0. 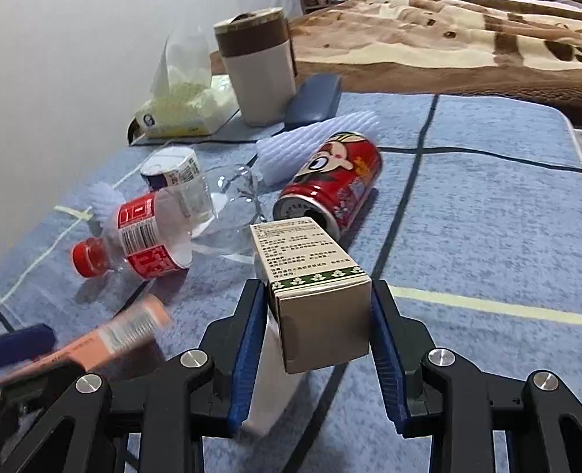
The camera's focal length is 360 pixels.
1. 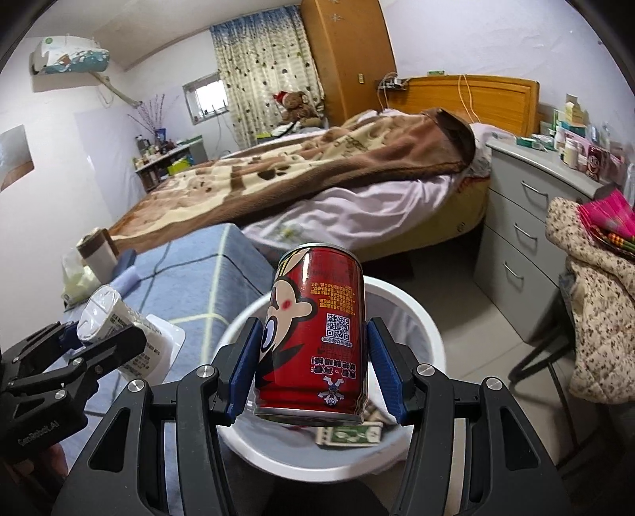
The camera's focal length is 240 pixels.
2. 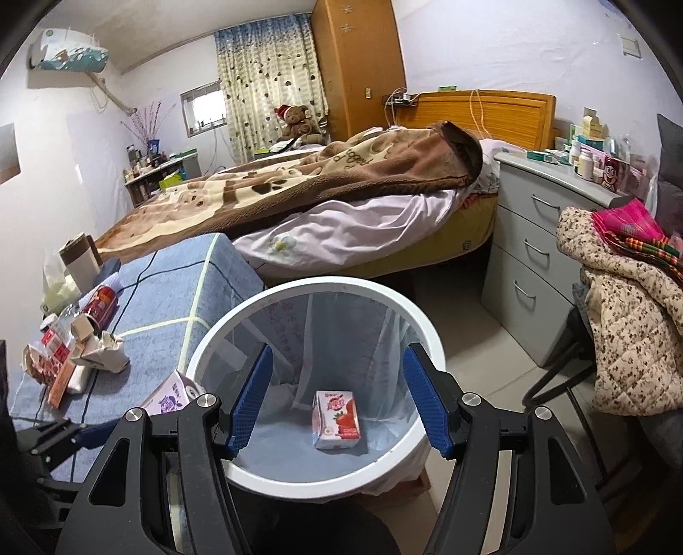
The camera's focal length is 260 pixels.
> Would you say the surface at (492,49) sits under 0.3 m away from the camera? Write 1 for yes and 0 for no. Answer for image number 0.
0
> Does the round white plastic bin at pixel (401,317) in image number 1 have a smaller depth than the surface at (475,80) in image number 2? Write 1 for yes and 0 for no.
1
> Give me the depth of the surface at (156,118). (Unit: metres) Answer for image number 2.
around 1.882 m
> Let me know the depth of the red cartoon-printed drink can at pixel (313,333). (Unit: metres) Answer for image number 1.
around 0.092 m
